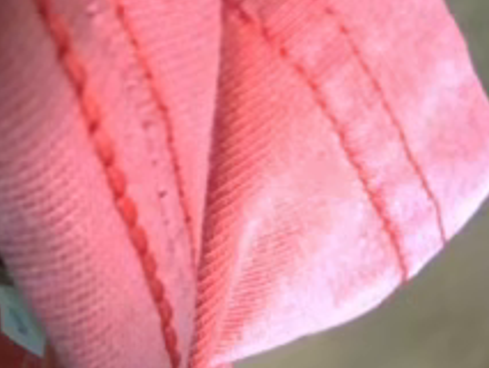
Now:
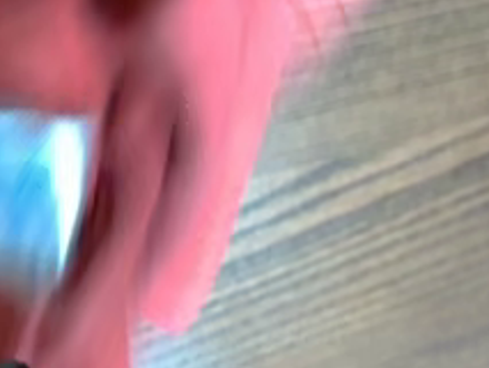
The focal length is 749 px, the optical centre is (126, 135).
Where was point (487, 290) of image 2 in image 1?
[379, 328]
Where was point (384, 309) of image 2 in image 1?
[316, 346]
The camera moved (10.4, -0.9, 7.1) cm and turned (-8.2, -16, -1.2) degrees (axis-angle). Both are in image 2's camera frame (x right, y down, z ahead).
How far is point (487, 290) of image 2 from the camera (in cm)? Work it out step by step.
In image 1: (379, 328)
Lens distortion: small
With the camera's turn undone = (379, 328) rotated by (8.2, 16, 1.2) degrees = (628, 244)
Parallax in x = 628 - 487 = 141 px
Pixels from centre = 628 - 126 = 502 px
Depth = (focal length · move right - pixels from centre · move ahead) / parallax = (749 · 10.4 - 502 · 7.1) / 141 = (7789.6 - 3564.2) / 141 = 4225.4 / 141 = 30.0 cm
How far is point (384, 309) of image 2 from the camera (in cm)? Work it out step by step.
In image 1: (316, 346)
Lens distortion: small
With the camera's turn undone = (316, 346) rotated by (8.2, 16, 1.2) degrees = (548, 258)
Parallax in x = 548 - 384 = 164 px
Pixels from centre = 548 - 126 = 422 px
Depth = (focal length · move right - pixels from centre · move ahead) / parallax = (749 · 10.4 - 422 · 7.1) / 164 = (7789.6 - 2996.2) / 164 = 4793.4 / 164 = 29.2 cm
